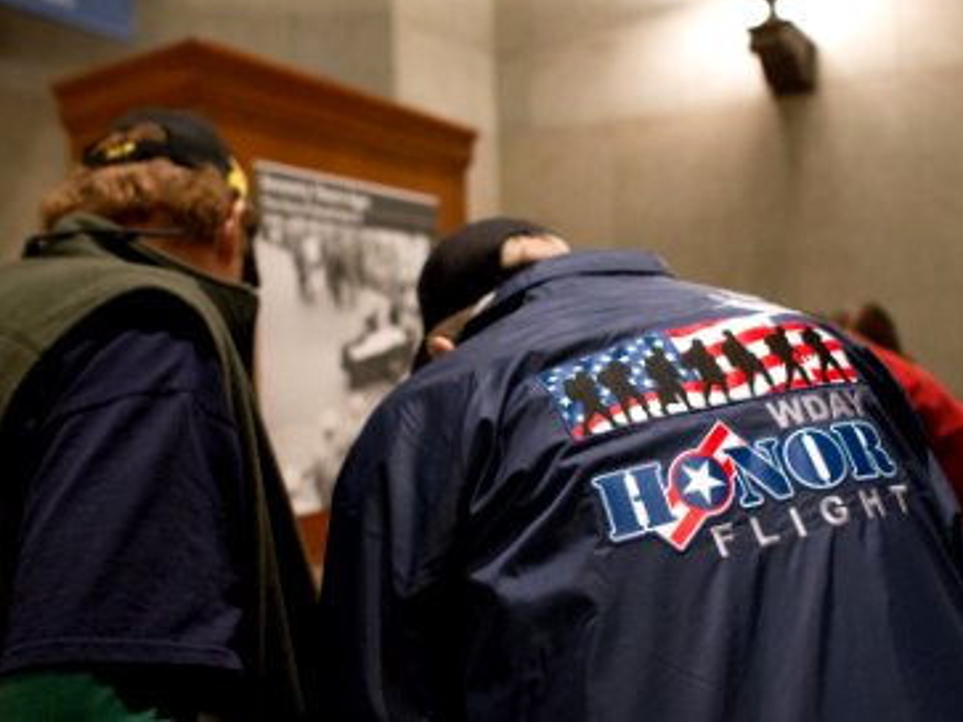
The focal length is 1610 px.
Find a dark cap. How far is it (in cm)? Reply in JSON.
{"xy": [171, 147], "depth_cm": 154.2}
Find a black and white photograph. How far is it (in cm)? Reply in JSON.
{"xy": [332, 311], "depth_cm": 247.0}
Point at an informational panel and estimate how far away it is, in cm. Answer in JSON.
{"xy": [309, 192], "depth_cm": 240.2}
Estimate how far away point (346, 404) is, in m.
2.507
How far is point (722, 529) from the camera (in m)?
1.337
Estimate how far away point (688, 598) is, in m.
1.318
